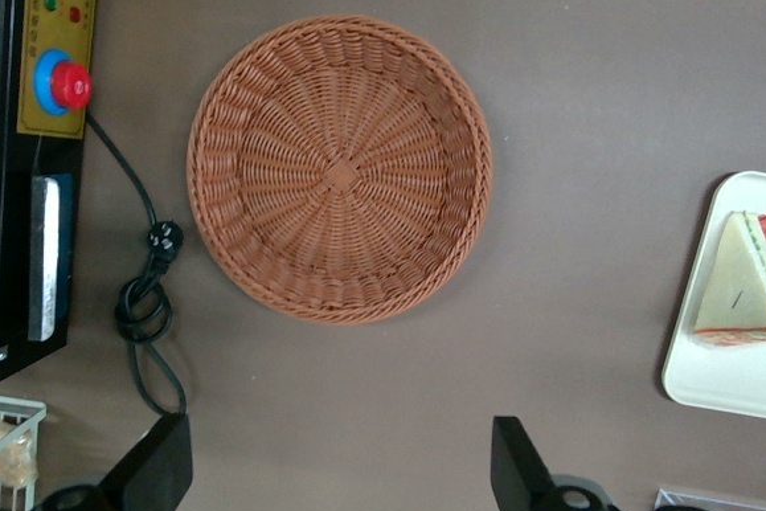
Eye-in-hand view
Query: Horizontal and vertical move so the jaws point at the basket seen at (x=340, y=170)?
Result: The offset is 30 mm to the left and 82 mm up.
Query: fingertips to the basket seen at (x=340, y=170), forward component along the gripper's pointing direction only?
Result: 389 mm from the fingertips.
